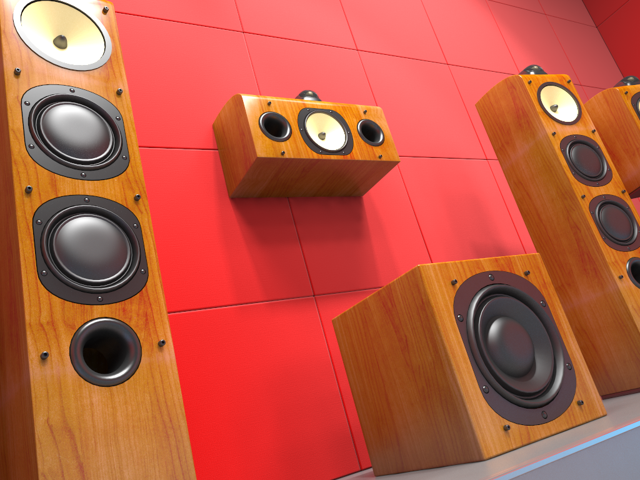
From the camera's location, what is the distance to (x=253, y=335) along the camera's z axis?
59.3 inches

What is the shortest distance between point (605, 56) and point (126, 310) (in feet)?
11.2

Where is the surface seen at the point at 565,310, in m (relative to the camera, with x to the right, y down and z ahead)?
(0.75, 0.22, 1.69)

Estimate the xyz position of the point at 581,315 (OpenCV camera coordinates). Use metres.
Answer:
(0.77, 0.22, 1.64)

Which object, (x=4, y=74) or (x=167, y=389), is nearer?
(x=167, y=389)

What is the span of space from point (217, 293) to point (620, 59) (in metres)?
3.04

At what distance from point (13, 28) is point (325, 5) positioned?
5.16ft

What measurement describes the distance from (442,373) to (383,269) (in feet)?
2.69

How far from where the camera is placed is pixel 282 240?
1681 millimetres

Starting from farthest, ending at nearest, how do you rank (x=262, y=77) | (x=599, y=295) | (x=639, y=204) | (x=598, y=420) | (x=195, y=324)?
(x=639, y=204) > (x=262, y=77) > (x=599, y=295) > (x=195, y=324) > (x=598, y=420)

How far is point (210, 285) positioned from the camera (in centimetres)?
151

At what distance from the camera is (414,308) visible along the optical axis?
1.07m

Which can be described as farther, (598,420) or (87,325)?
(598,420)

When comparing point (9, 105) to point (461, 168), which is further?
point (461, 168)

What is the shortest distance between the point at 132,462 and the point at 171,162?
3.39 feet

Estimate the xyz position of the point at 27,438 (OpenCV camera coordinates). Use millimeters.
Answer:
(-380, 257, 719)

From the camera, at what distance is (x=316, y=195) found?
5.93 feet

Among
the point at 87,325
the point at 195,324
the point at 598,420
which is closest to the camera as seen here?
the point at 87,325

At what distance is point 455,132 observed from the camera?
232cm

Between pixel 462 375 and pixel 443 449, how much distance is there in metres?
0.15

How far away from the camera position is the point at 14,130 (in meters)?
0.84

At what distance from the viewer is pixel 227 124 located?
1633 millimetres

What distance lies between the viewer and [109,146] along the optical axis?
94 centimetres
